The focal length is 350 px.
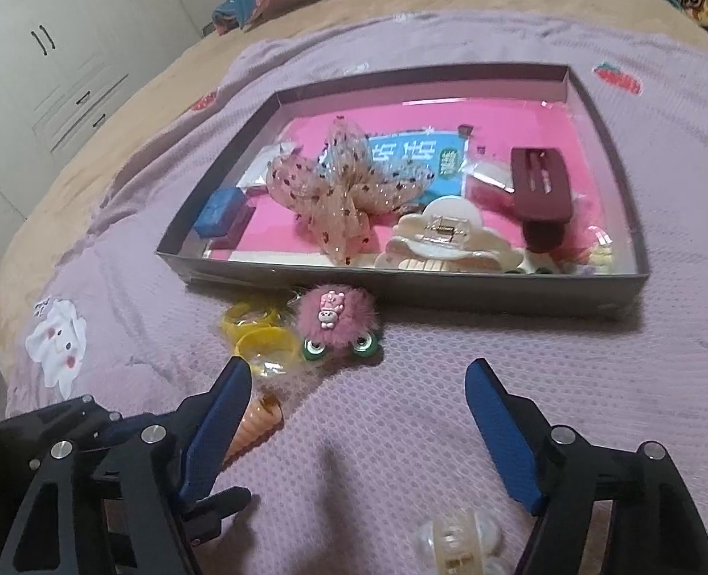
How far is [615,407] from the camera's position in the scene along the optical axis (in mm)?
121

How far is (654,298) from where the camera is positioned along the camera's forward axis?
5.41 inches

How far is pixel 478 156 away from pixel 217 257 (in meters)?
0.212

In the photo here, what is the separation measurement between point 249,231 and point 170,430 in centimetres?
20.7

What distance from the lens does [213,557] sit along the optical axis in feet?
0.448

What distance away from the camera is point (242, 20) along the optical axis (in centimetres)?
98.2

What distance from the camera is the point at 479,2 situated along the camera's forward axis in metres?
0.487

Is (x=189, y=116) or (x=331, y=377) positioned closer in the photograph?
(x=331, y=377)

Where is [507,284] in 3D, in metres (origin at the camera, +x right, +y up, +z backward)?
(0.067, 0.001, -0.142)

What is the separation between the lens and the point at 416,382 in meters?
0.162

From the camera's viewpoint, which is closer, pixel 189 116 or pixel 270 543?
pixel 270 543

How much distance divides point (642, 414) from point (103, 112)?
8.523 feet

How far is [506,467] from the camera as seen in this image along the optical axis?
0.078 meters

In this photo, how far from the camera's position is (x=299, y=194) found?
22.2cm

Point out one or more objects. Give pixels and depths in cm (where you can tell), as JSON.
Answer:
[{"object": "pearl clip", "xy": [454, 555], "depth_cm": 9.9}, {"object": "white wardrobe", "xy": [20, 41]}]

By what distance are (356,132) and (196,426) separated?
21.7 cm

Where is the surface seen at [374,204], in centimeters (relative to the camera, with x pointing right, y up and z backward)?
(1.3, 5.2, -21.3)

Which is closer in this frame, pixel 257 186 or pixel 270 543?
pixel 270 543
